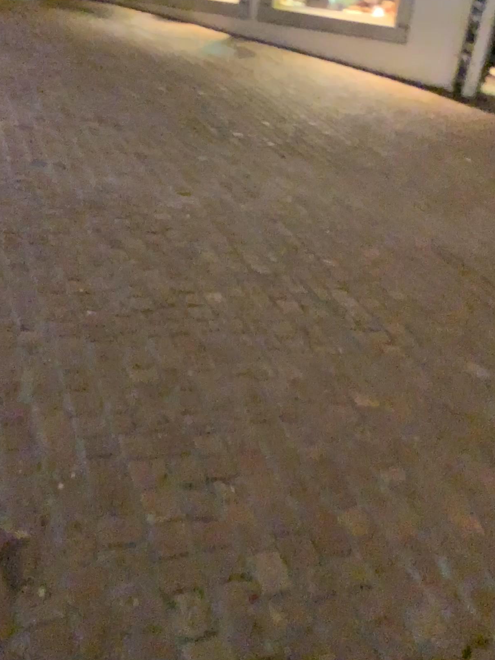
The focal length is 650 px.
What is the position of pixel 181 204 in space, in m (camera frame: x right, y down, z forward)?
(-0.35, -0.66, 3.44)

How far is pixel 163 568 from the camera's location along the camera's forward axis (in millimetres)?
1489

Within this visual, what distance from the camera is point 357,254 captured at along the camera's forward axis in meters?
3.39

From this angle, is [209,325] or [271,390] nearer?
[271,390]

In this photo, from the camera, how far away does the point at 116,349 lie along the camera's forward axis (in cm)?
218

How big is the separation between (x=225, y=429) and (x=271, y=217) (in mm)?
1858

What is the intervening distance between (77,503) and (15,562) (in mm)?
219

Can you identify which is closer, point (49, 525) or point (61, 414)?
point (49, 525)

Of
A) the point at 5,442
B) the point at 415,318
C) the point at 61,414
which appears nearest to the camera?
the point at 5,442

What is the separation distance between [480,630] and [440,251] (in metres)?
2.52

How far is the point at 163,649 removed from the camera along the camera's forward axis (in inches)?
51.9

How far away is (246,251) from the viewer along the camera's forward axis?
10.2 feet

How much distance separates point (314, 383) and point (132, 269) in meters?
0.94

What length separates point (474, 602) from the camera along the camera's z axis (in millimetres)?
1624

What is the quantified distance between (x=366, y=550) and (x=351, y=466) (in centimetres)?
31

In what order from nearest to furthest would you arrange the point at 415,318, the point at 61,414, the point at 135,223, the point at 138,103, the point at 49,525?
the point at 49,525 → the point at 61,414 → the point at 415,318 → the point at 135,223 → the point at 138,103

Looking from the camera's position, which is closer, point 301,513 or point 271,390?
point 301,513

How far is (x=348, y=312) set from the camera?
2.80 m

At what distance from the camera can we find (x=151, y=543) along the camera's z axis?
1.54 m

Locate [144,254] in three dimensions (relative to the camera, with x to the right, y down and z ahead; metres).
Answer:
(-0.45, -0.33, 2.85)

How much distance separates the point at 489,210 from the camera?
4621 millimetres

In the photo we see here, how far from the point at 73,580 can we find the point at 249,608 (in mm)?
397

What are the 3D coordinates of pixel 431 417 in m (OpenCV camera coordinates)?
(0.64, 0.31, 2.27)
